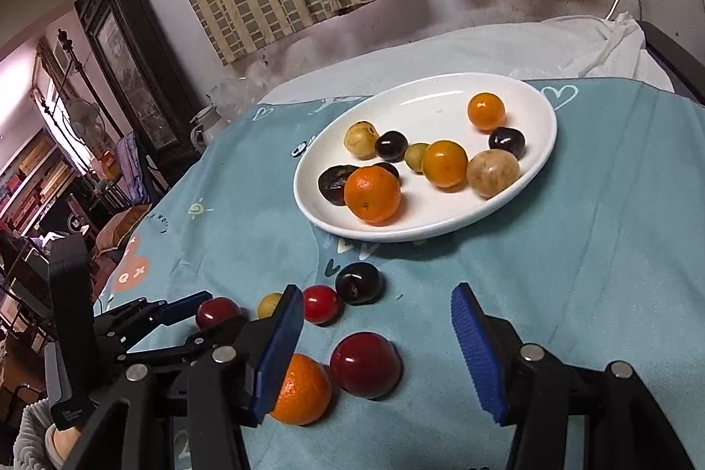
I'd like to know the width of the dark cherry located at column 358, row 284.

3.3 centimetres.

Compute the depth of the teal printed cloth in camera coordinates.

13.4 centimetres.

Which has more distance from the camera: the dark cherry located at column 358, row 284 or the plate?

The plate.

